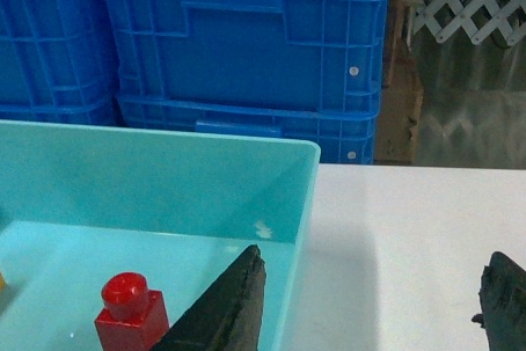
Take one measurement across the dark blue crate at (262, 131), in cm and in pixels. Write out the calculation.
Actual span ≈ 30.6 cm
Opposite edges: (124, 120), (373, 140)
Span in the image = √((373 - 124)² + (140 - 120)²) = 250 px
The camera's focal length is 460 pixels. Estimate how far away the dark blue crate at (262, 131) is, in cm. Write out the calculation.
Distance from the camera = focal length · actual span / span in the image = 460 · 30.6 / 250 = 56.3 cm
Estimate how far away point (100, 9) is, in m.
0.524
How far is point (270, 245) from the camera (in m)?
0.401
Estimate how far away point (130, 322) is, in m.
0.279
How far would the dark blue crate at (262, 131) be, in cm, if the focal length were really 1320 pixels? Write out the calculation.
Distance from the camera = focal length · actual span / span in the image = 1320 · 30.6 / 250 = 161.6 cm
